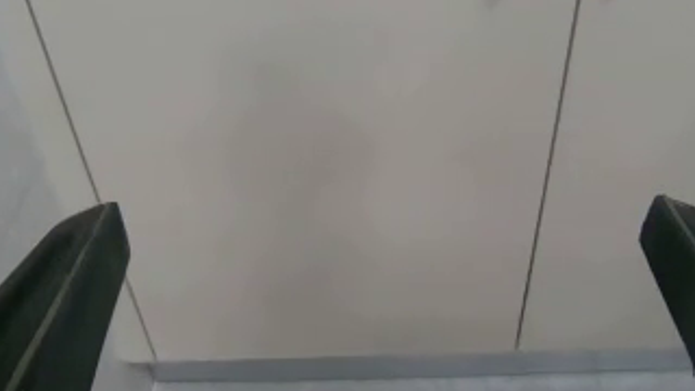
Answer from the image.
Input: Compute the depth of pixel <20, 96> in camera coordinates. Round it. Say it as you would aloud.
Output: Fifty-three centimetres.
Input: Compute the depth of the pale double cabinet doors @ <339, 114> in camera coordinates. Round it. Say it as you would aloud.
Output: Fifty-six centimetres.
Input: Compute the depth of pixel <378, 250> in camera coordinates. Round it. Say it as you would aloud.
Output: Sixty-six centimetres.
Input: Compute the depth of pixel <24, 179> in camera coordinates. Round it. Say it as you would aloud.
Output: Fifty-four centimetres.
Input: Compute the depth of pixel <452, 68> in camera coordinates. Round it. Say it as you would aloud.
Output: Fifty-four centimetres.
